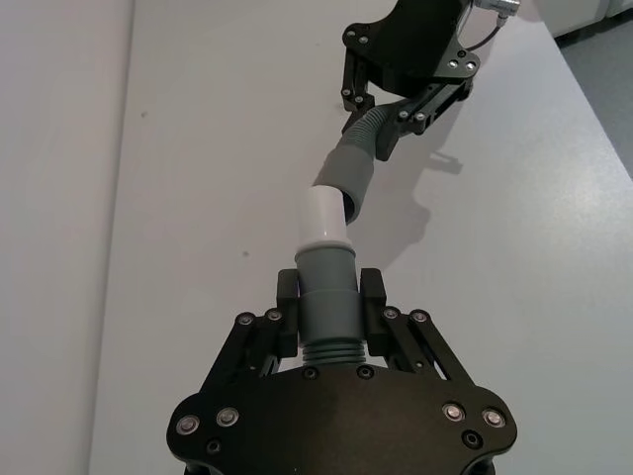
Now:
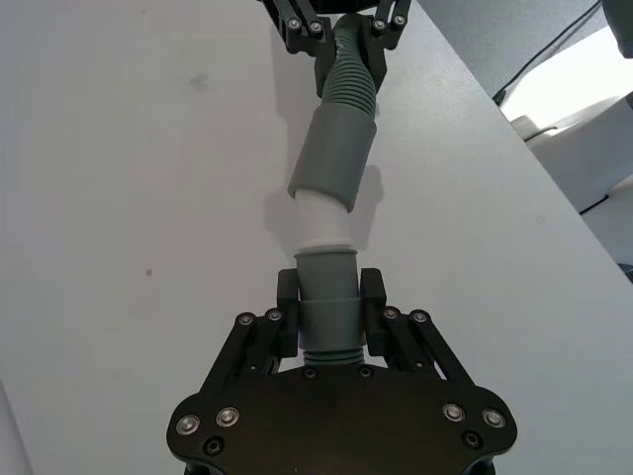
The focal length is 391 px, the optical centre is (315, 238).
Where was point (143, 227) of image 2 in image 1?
[255, 215]
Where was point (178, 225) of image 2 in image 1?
[284, 221]
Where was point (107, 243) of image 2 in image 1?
[223, 220]
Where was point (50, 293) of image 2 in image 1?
[167, 246]
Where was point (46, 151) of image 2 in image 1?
[206, 138]
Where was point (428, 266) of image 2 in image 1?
[511, 332]
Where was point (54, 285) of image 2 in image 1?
[172, 241]
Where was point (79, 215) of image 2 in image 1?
[211, 192]
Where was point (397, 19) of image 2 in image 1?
moved
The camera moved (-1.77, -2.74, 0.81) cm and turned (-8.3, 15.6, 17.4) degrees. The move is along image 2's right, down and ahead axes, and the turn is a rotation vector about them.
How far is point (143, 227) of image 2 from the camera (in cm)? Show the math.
In image 1: (255, 215)
Lens distortion: small
Without the rotation = (255, 215) rotated by (8.3, -15.6, -17.4) degrees = (124, 192)
Parallax in y = 192 − 227 = -35 px
Pixels from centre = 192 − 238 = -46 px
Depth = (focal length × move down − pixels from centre × move ahead) ÷ parallax = (391 × (-2.74) − (-46) × 0.81) ÷ (-35) = (-1071.34 − (-37.26)) ÷ (-35) = -1034.08 ÷ (-35) = 29.5 cm
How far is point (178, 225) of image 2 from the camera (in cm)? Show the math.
In image 1: (284, 221)
Lens distortion: small
Without the rotation = (284, 221) rotated by (8.3, -15.6, -17.4) degrees = (159, 189)
Parallax in y = 189 − 225 = -36 px
Pixels from centre = 189 − 238 = -49 px
Depth = (focal length × move down − pixels from centre × move ahead) ÷ parallax = (391 × (-2.74) − (-49) × 0.81) ÷ (-36) = (-1071.34 − (-39.69)) ÷ (-36) = -1031.65 ÷ (-36) = 28.7 cm
